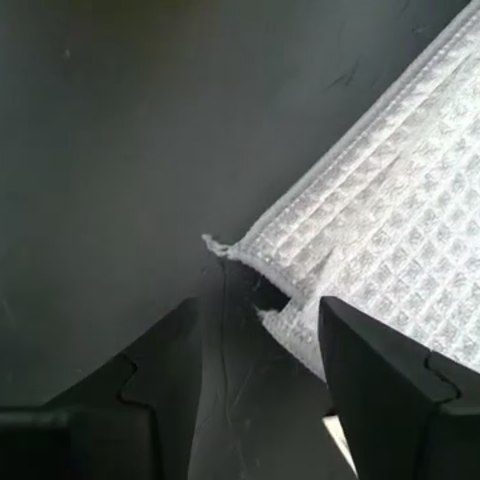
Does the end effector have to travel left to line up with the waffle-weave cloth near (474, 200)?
No.
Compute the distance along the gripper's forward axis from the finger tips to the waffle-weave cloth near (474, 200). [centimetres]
3.5 centimetres.
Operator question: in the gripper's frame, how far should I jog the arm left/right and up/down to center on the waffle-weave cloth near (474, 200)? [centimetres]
6.8 centimetres right; 2.2 centimetres up.
